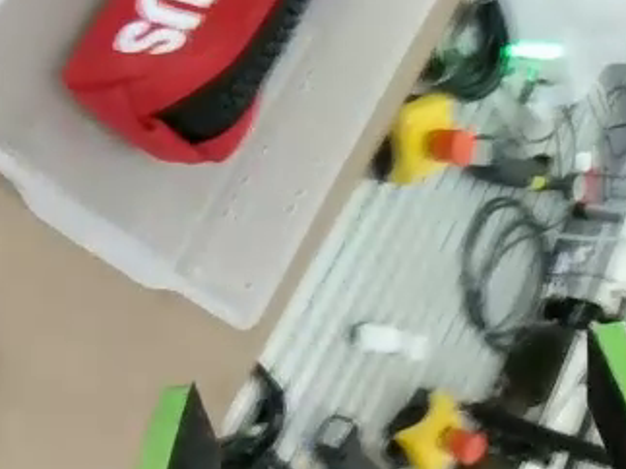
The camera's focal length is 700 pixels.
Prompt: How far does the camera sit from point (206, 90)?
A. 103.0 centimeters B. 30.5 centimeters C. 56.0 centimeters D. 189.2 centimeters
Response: B

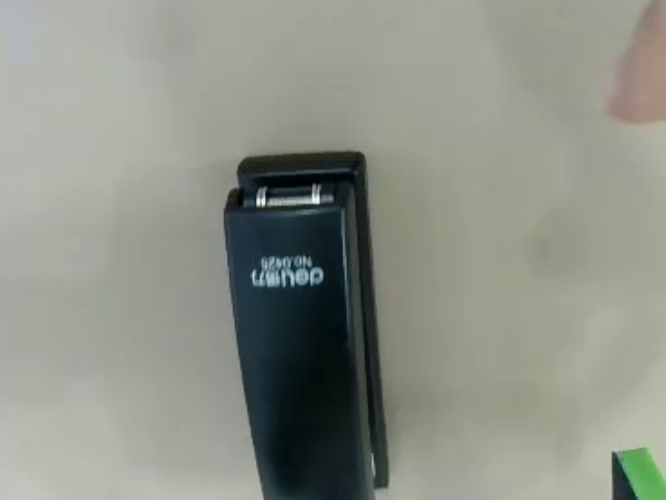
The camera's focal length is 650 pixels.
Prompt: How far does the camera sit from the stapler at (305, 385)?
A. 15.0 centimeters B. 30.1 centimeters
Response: A

